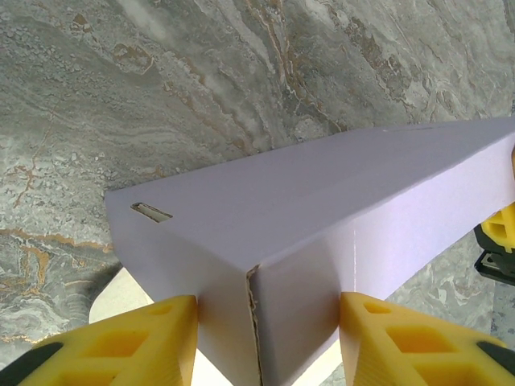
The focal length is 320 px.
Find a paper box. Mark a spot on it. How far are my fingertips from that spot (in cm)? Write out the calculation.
Where the fingertips would meet: pixel (265, 312), depth ≈ 9.3 cm
Paper box: pixel (272, 232), depth ≈ 8.6 cm
Ahead = object depth − fingertip depth = 8.6 − 9.3 = -0.7 cm
Right of the fingertips ≈ 0.2 cm
Down from the fingertips ≈ -2.4 cm
Straight-line distance = √(ahead² + right² + down²) = √((-0.7)² + 0.2² + (-2.4)²) = 2.5 cm
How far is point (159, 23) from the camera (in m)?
0.191
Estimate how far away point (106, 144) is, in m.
0.178
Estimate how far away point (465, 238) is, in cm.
49.6
